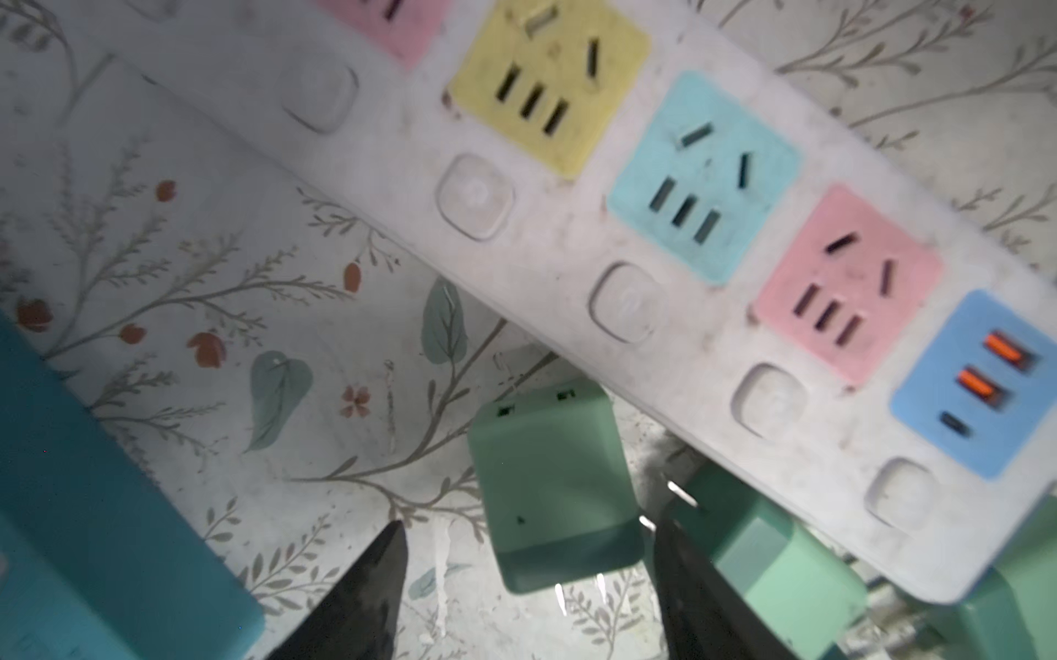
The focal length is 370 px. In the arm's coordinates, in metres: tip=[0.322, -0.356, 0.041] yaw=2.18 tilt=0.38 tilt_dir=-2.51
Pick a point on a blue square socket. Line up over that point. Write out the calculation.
Blue square socket: at (710, 172)
Where the gripper would land: (526, 534)
Gap right in the picture ≈ 0.043 m
Gap up in the picture ≈ 0.084 m
Picture right, in the arm's axes = (cos(yaw), sin(yaw)) = (cos(2.18), sin(2.18)) = (-0.572, 0.820)
Picture up, in the arm's axes = (-sin(yaw), cos(yaw)) = (-0.820, -0.572)
Move = gap right × picture right + gap up × picture up = 0.043 × (-0.572, 0.820) + 0.084 × (-0.820, -0.572) = (-0.093, -0.013) m
New position = tip + move = (0.322, -0.356) + (-0.093, -0.013) = (0.229, -0.369) m
Length of the move = √((-0.093)² + (-0.013)²) = 0.094 m
Already lined up (within 0.02 m)? 0.094 ≥ 0.02, so no
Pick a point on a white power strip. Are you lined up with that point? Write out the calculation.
White power strip: at (669, 335)
Where the gripper would land: (526, 534)
Gap right in the picture ≈ 0.034 m
Gap up in the picture ≈ 0.049 m
Picture right, in the arm's axes = (cos(yaw), sin(yaw)) = (cos(2.18), sin(2.18)) = (-0.572, 0.820)
Picture up, in the arm's axes = (-sin(yaw), cos(yaw)) = (-0.820, -0.572)
Move = gap right × picture right + gap up × picture up = 0.034 × (-0.572, 0.820) + 0.049 × (-0.820, -0.572) = (-0.060, 0.000) m
New position = tip + move = (0.322, -0.356) + (-0.060, 0.000) = (0.262, -0.356) m
Length of the move = √((-0.060)² + 0.000²) = 0.060 m
Lined up (within 0.02 m)? 0.060 ≥ 0.02, so no
